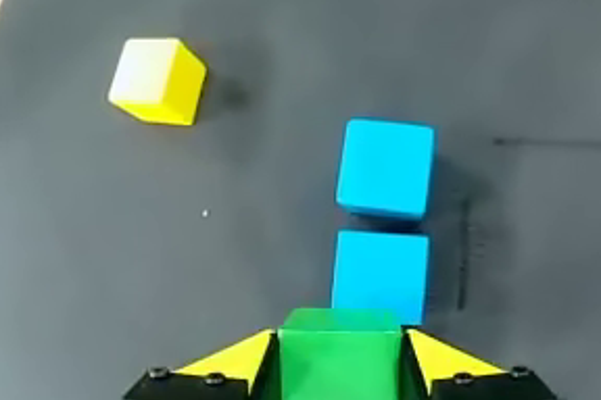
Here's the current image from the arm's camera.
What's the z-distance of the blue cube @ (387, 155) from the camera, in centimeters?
14.9 centimeters

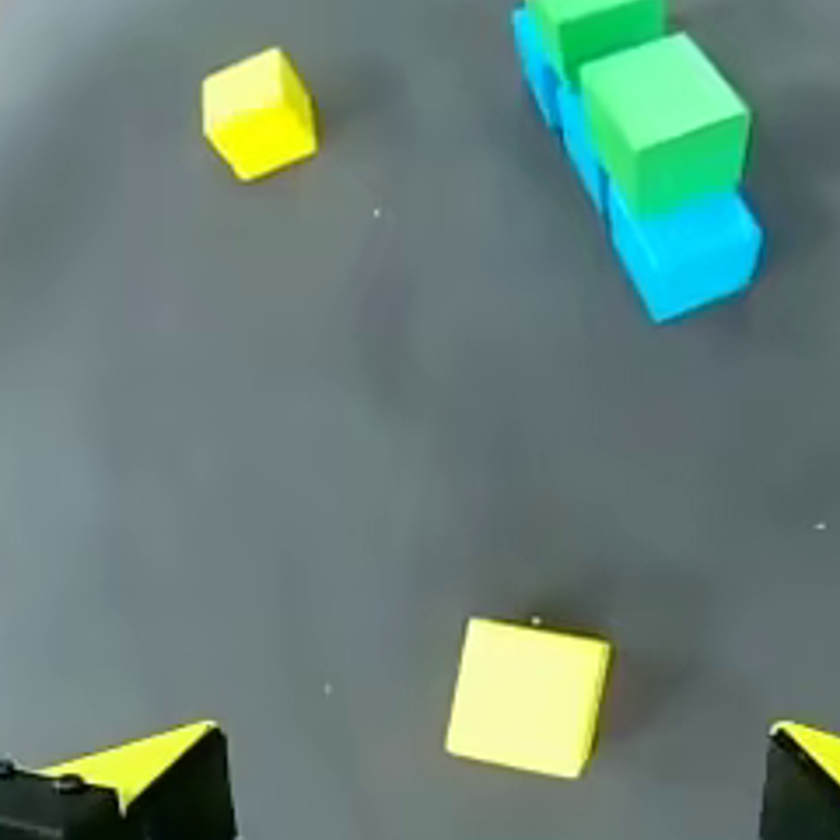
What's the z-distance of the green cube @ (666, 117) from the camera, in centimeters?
14.7 centimeters

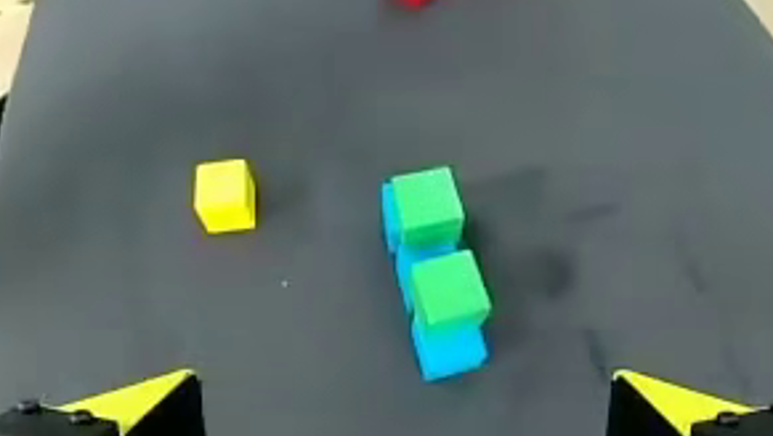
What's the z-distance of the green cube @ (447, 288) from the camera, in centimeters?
25.0 centimeters

